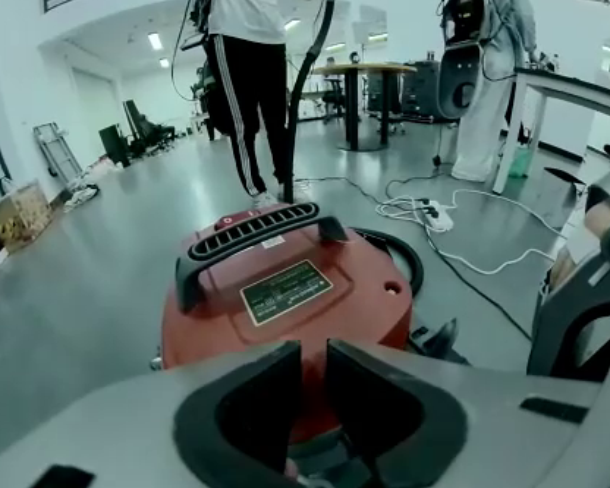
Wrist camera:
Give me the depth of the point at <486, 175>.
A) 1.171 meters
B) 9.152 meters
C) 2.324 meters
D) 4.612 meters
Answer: A
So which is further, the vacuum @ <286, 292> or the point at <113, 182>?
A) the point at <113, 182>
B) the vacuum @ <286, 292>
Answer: A
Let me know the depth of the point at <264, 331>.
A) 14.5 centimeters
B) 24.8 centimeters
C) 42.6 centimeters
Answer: A
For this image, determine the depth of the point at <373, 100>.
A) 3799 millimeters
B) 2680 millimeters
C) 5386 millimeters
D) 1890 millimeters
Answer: A
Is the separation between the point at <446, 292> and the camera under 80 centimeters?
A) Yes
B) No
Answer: A
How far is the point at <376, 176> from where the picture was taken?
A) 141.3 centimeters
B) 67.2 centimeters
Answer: A
